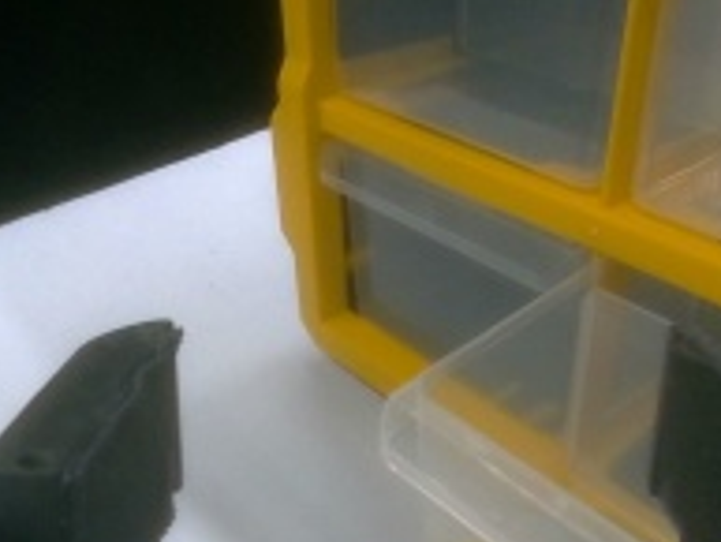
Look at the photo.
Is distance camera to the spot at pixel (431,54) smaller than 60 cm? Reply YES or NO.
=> YES
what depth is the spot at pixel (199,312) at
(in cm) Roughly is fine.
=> Roughly 40 cm.
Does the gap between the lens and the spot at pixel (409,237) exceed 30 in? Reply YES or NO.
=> NO
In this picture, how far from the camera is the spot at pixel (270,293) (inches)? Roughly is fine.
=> Roughly 16 in.
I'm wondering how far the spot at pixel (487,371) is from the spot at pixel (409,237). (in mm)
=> About 108 mm.
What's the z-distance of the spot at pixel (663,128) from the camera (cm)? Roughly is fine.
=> Depth: 21 cm.
